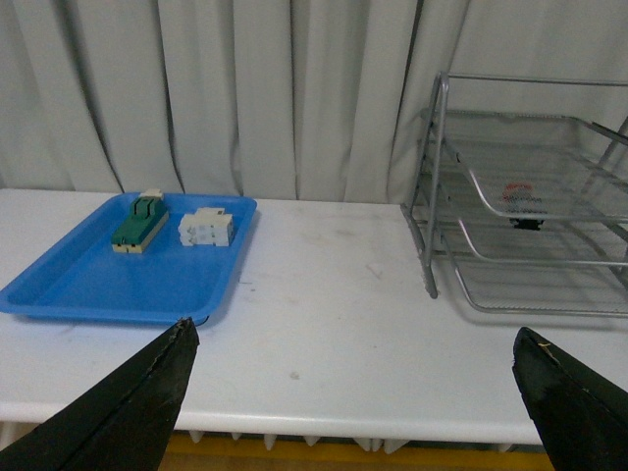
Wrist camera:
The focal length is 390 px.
Which is farther from the spot the photo was taken from, point (167, 191) or point (416, 402)? Answer: Point (167, 191) lies farther out.
Which one is closer up, point (205, 304) or point (204, 261)? Answer: Point (205, 304) is closer to the camera.
what is distance of point (88, 75) to the camera
I need it in cm. Answer: Roughly 63.6 cm.
How far is it from point (93, 168) over to point (104, 104)? I need it in cm. Answer: They're about 13.0 cm apart.
Give me the range from the camera to point (104, 104). I need it in cm. Answer: Point (104, 104) sits about 65.3 cm away.
So how far away from us is point (93, 168) in this picture? I need it in cm. Answer: I'd say 72.2 cm.
